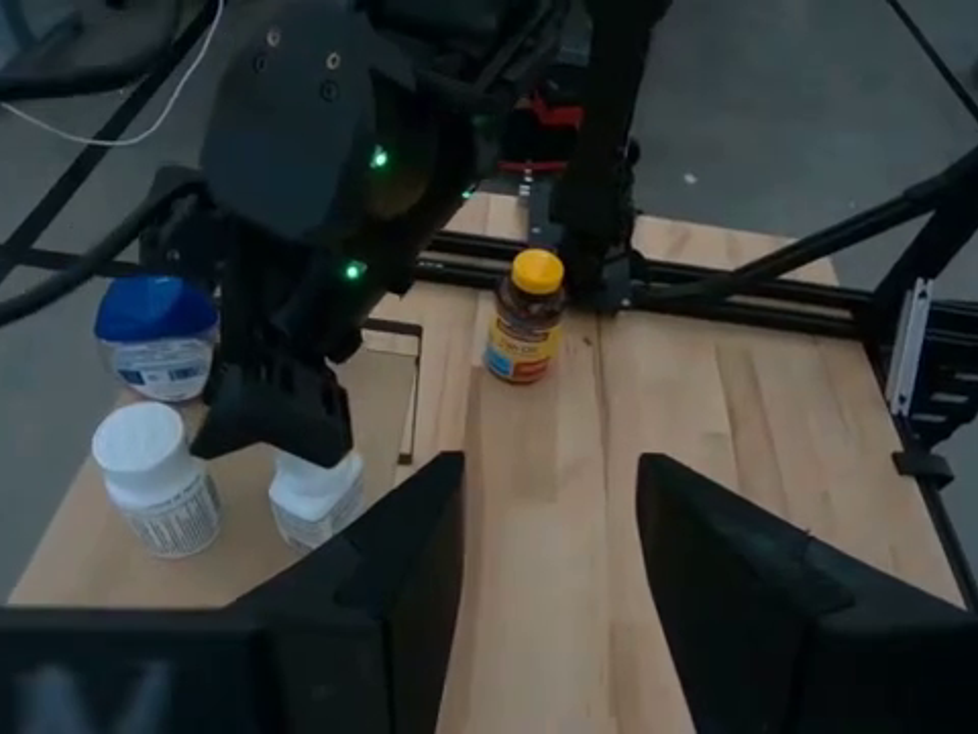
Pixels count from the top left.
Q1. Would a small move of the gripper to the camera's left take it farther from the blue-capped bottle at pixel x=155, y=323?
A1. no

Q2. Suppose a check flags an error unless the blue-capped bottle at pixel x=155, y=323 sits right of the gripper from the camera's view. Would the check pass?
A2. no

